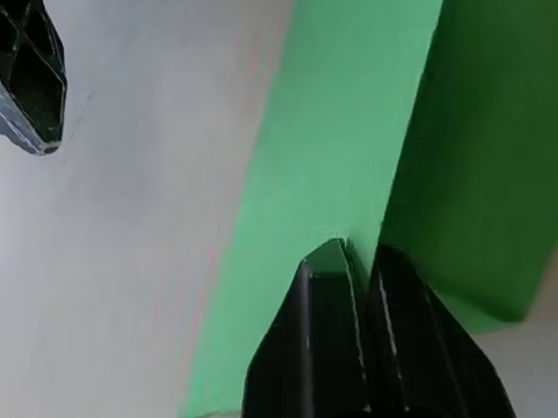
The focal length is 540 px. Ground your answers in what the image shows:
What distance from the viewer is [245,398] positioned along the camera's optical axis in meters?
0.064

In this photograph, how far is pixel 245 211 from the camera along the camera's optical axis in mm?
155

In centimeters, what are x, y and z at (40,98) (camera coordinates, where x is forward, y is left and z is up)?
(12.8, 5.6, 2.6)

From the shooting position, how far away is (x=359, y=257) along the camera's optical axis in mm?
84

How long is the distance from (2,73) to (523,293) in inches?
4.57

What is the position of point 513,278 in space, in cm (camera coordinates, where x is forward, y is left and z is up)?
(9.7, -4.4, -1.3)

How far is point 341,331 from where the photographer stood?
0.068 metres

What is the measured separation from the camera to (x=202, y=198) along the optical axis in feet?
0.557

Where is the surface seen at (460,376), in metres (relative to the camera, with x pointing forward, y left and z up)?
(0.064, -0.022, -0.021)

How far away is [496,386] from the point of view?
6.4cm

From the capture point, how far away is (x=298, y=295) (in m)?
0.075

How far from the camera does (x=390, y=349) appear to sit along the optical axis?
66mm

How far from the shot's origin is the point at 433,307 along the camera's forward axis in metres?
0.073

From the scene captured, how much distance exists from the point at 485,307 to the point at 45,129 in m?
0.109
